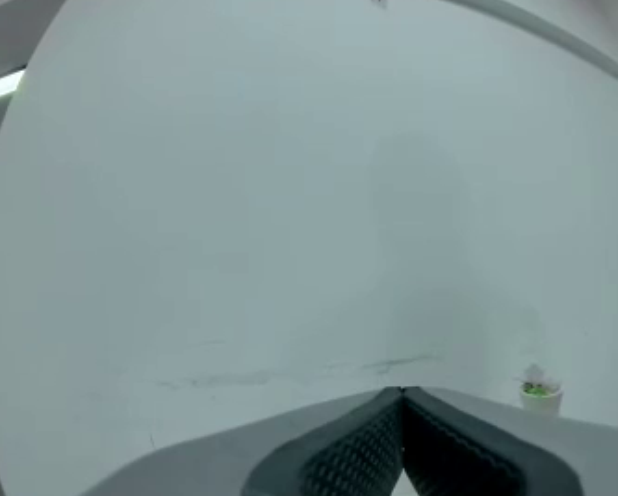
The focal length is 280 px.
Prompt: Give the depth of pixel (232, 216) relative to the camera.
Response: Approx. 53.2 cm.

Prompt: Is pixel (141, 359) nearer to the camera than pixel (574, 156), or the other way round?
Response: Pixel (141, 359).

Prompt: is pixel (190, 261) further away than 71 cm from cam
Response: No.

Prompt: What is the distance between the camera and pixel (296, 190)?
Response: Approx. 54.3 cm.

